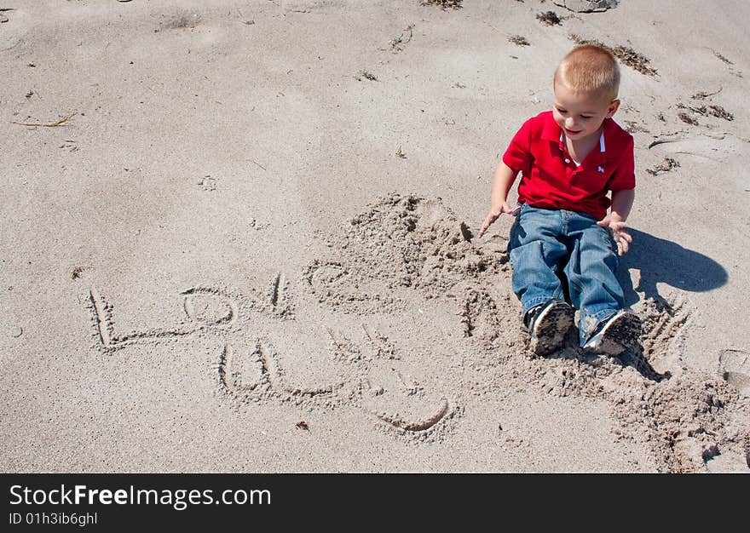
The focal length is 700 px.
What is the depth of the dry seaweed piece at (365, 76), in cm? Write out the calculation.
Edges: (355, 76), (377, 77)
Real size ≈ 13.2 cm
Size in pixels = sqrt((377 - 355)^2 + (77 - 76)^2) = 22 px
Distance = focal length * real size / size in pixels = 700 * 13.2 / 22 = 420.0 cm
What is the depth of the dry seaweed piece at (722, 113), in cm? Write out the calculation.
Edges: (708, 108), (734, 117)
Real size ≈ 17.2 cm
Size in pixels = sqrt((734 - 708)^2 + (117 - 108)^2) = 28 px
Distance = focal length * real size / size in pixels = 700 * 17.2 / 28 = 430.0 cm
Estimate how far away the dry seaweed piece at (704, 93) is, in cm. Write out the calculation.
Edges: (691, 97), (722, 90)
Real size ≈ 21.2 cm
Size in pixels = sqrt((722 - 691)^2 + (97 - 90)^2) = 32 px
Distance = focal length * real size / size in pixels = 700 * 21.2 / 32 = 463.8 cm
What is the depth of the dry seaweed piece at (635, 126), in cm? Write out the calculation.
Edges: (625, 127), (649, 130)
Real size ≈ 14.3 cm
Size in pixels = sqrt((649 - 625)^2 + (130 - 127)^2) = 24 px
Distance = focal length * real size / size in pixels = 700 * 14.3 / 24 = 417.1 cm
